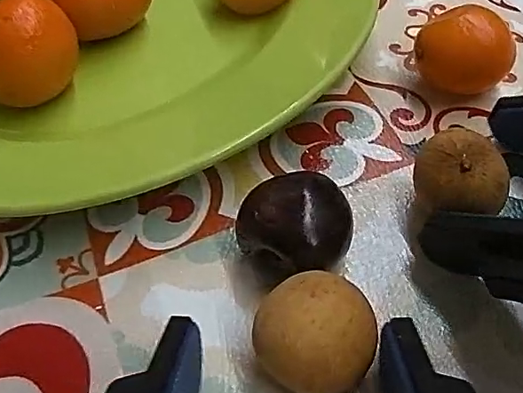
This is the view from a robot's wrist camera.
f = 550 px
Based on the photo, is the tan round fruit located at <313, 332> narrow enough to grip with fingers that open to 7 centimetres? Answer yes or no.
Yes

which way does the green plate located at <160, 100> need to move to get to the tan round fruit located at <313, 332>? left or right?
Right

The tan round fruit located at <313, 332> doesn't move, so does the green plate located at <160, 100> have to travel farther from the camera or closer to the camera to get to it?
Closer

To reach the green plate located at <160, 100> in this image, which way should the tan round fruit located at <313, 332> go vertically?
Up

